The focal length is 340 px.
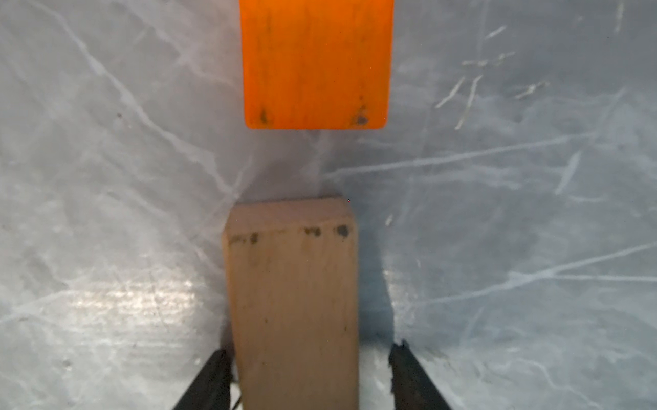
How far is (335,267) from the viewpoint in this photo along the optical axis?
76 millimetres

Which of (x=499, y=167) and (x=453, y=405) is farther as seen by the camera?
(x=453, y=405)

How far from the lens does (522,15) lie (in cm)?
8.0

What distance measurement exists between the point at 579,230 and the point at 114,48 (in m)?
0.128

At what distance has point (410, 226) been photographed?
0.309 feet

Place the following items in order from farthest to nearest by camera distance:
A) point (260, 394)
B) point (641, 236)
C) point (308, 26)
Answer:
point (641, 236) → point (260, 394) → point (308, 26)

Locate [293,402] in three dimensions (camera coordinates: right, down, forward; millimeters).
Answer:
(-8, 42, 84)

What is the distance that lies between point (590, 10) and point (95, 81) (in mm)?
117

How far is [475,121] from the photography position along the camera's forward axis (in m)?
0.087

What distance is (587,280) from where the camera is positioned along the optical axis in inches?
4.24

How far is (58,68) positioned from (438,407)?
4.19 inches

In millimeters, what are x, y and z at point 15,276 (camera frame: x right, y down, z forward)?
(-80, 17, 86)

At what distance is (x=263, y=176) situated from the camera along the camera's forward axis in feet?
0.277

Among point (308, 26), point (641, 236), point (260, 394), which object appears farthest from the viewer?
point (641, 236)

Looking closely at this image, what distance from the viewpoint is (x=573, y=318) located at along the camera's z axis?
0.112m

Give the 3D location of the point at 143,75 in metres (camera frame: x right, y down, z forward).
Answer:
(-0.042, -0.028, 0.074)

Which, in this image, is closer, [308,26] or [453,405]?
[308,26]

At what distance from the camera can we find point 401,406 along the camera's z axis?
0.089 meters

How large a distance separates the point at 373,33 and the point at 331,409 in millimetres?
79

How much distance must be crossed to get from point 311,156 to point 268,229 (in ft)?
0.070

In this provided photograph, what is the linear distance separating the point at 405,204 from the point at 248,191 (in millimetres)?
41

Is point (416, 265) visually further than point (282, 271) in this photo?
Yes

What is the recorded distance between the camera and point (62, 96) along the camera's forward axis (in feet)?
0.241
